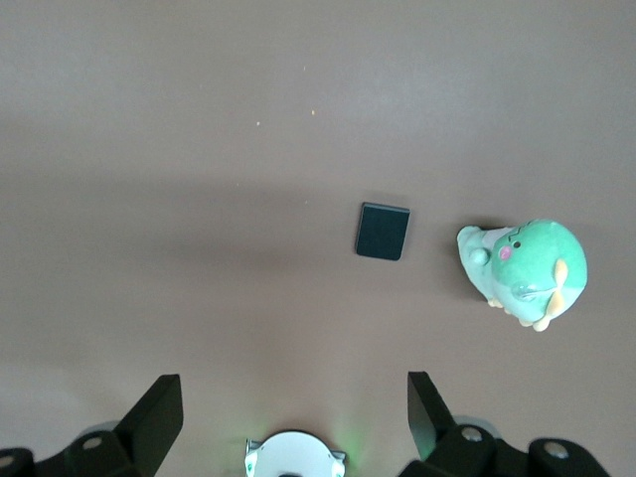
Should you shift left or right to be lined up with the pale green soft toy at pixel (529, 267)? Going by the photo, right.
Project the fingertip-to-pale green soft toy at pixel (529, 267) vector onto the approach axis: how long is it (mm)? Something like 272 millimeters.
